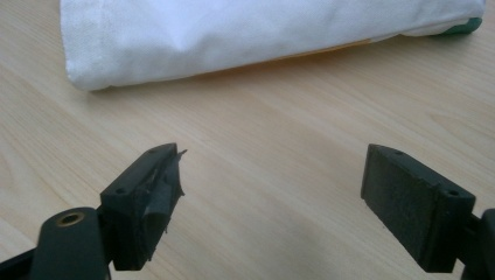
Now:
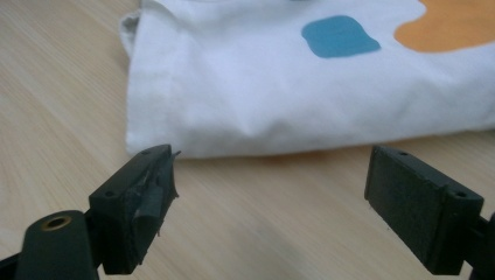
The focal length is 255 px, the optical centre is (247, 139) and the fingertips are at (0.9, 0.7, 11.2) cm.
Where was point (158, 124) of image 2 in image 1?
[93, 49]
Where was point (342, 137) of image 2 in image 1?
[275, 46]
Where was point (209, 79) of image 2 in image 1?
[140, 5]
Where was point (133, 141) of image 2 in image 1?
[73, 68]
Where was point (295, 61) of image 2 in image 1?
out of view
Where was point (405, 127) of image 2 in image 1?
[337, 33]
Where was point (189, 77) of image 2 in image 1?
[119, 4]
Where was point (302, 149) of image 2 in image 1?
[238, 63]
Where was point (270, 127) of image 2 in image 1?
[201, 41]
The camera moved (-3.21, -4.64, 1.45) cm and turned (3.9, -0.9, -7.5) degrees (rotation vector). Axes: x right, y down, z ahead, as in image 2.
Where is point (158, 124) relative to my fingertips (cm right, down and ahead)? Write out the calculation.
Same point in image 1: (93, 49)
Lens distortion: small
Corrected for the turn = (93, 49) rotated by (-3.9, 0.9, 7.5) degrees = (113, 50)
Parallax in y = 50 − 124 = -74 px
Pixels from centre = 50 − 139 = -89 px
Depth = (focal length × move down − pixels from centre × move ahead) / parallax = (255 × (-4.64) − (-89) × 1.45) / (-74) = (-1183.2 − (-129.05)) / (-74) = -1054.15 / (-74) = 14.2 cm
Right of the camera = (x − centre x) × depth / focal length = (158 − 247) × 14.2 / 255 = -5.0 cm
Down from the camera = (y − centre y) × depth / focal length = (124 − 139) × 14.2 / 255 = -0.8 cm
Offset = (right, down, depth) − fingertips = (-5.0, -0.8, 14.2) − (0.9, 0.7, 11.2) = (-5.9, -1.5, 3.0) cm
Between the fingers? no
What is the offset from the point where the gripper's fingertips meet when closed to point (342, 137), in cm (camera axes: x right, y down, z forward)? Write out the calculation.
Same point in image 1: (275, 46)
Lens distortion: small
Corrected for the turn = (275, 46) rotated by (-3.9, 0.9, 7.5) degrees = (289, 70)
Parallax in y = 70 − 137 = -67 px
Pixels from centre = 70 − 139 = -69 px
Depth = (focal length × move down − pixels from centre × move ahead) / parallax = (255 × (-4.64) − (-69) × 1.45) / (-67) = (-1183.2 − (-100.05)) / (-67) = -1083.15 / (-67) = 16.2 cm
Right of the camera = (x − centre x) × depth / focal length = (342 − 247) × 16.2 / 255 = 6.0 cm
Down from the camera = (y − centre y) × depth / focal length = (137 − 139) × 16.2 / 255 = -0.1 cm
Offset = (right, down, depth) − fingertips = (6.0, -0.1, 16.2) − (0.9, 0.7, 11.2) = (5.1, -0.8, 5.0) cm
Between the fingers? no
